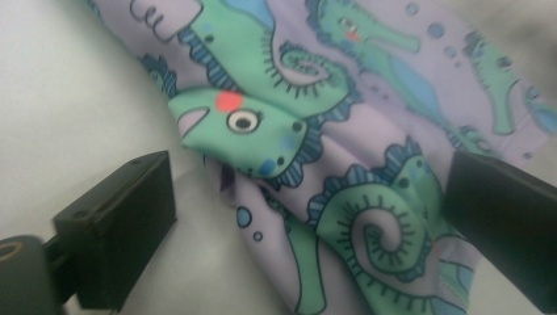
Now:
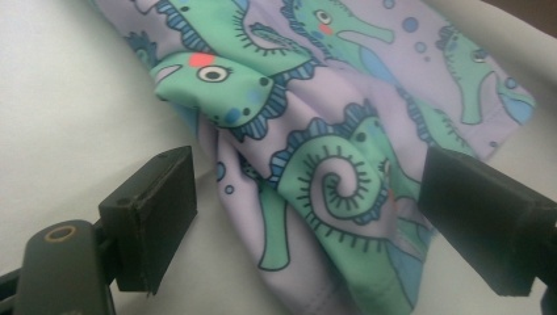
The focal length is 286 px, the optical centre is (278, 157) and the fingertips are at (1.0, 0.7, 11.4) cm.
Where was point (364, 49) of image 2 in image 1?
[394, 57]
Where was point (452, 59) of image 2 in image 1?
[479, 67]
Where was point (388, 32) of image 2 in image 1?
[414, 39]
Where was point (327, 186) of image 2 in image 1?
[369, 236]
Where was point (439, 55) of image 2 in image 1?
[467, 63]
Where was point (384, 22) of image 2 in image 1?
[409, 29]
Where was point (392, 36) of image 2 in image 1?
[419, 43]
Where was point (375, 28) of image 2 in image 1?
[401, 35]
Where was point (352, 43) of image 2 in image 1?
[382, 51]
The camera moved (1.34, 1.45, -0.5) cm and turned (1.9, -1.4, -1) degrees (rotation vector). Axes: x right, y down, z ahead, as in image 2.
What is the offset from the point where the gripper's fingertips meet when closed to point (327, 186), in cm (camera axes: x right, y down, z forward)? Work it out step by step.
Match in image 1: (369, 236)
Lens distortion: small
Without the rotation = (369, 236) rotated by (-1.9, 1.4, 1) degrees = (376, 249)
Parallax in y = 249 - 186 = 63 px
Pixels from centre = 249 - 157 = 92 px
Depth = (focal length × move down - pixels from centre × move ahead) / parallax = (286 × 1.45 - 92 × (-0.5)) / 63 = (414.7 - (-46)) / 63 = 460.7 / 63 = 7.3 cm
Right of the camera = (x - centre x) × depth / focal length = (327 - 278) × 7.3 / 286 = 1.3 cm
Down from the camera = (y - centre y) × depth / focal length = (186 - 157) × 7.3 / 286 = 0.7 cm
From the fingertips = (right, down, depth) - fingertips = (1.3, 0.7, 7.3) - (1.0, 0.7, 11.4) = (0.3, 0.0, -4.1) cm
Between the fingers? maybe
